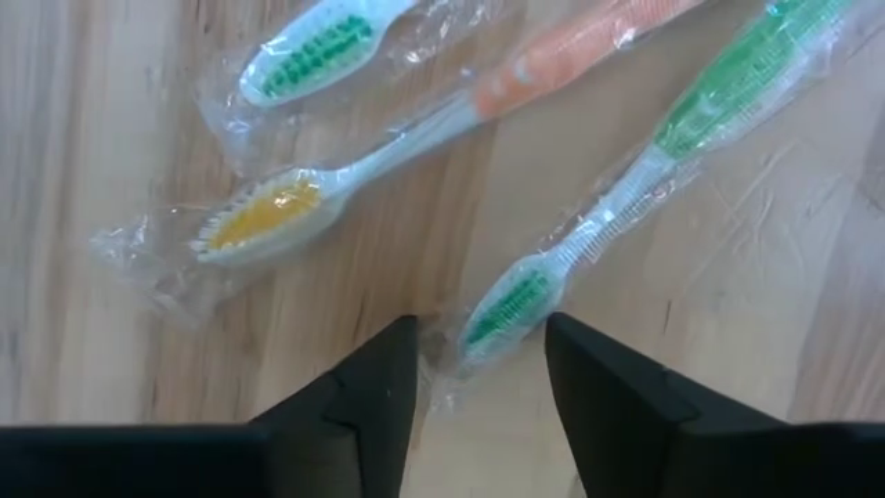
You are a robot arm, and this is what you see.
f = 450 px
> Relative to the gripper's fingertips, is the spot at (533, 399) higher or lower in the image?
Lower.
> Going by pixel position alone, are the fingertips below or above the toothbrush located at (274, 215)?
Below.
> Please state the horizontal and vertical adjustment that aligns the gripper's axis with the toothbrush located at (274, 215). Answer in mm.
Left: 51 millimetres; up: 28 millimetres.
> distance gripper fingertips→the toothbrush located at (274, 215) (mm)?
58 millimetres.
